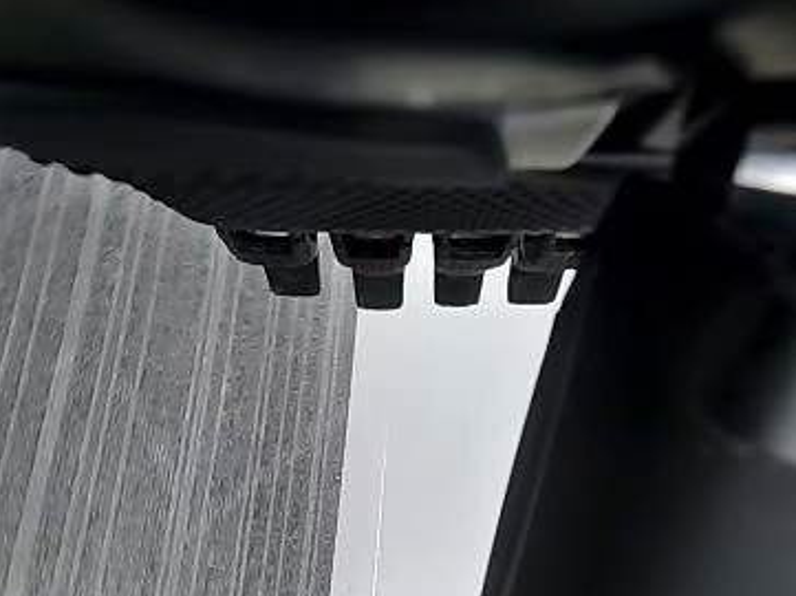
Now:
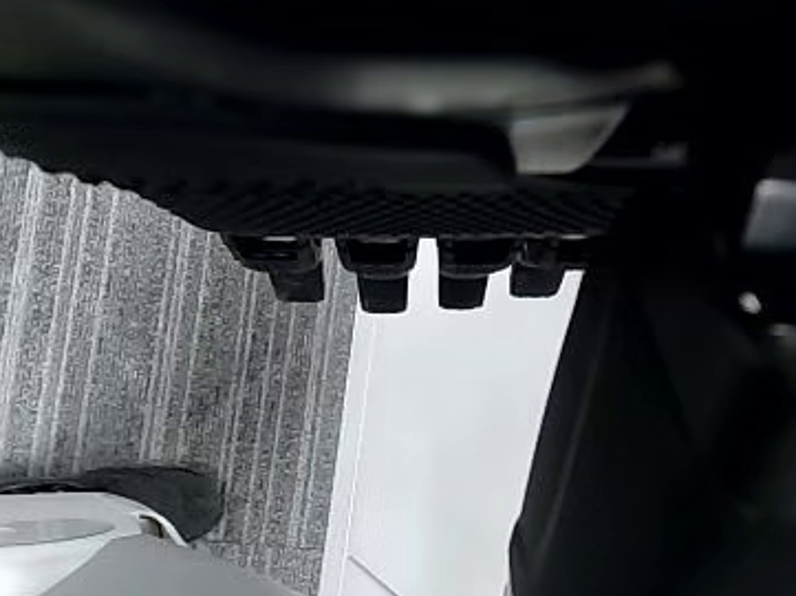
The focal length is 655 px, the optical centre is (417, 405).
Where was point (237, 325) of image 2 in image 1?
[251, 413]
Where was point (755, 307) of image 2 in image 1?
moved
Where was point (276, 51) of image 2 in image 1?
on the gripper
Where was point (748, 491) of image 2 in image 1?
on the gripper
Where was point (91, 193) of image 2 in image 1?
[130, 295]
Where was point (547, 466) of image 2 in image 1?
on the gripper
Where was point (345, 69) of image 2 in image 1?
on the gripper
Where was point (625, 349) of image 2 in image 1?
on the gripper
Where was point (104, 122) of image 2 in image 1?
on the gripper
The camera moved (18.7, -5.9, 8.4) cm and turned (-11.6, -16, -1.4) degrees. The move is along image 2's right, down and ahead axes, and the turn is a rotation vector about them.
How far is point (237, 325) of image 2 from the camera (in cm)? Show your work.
Same point in image 1: (251, 413)
Lens distortion: small
Corrected for the turn = (251, 413) rotated by (11.6, 16, 1.4) degrees = (438, 278)
Shift in x = 438 - 237 = 201 px
Pixels from centre = 438 - 417 = 21 px
Depth = (focal length · move right - pixels from centre · move ahead) / shift = (655 · 18.7 - 21 · 8.4) / 201 = (12248.5 - 176.4) / 201 = 12072.1 / 201 = 60.1 cm
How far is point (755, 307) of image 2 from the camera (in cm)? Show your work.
Same point in image 1: it moved, so can't triangulate
Estimated depth ≈ 4.8 cm
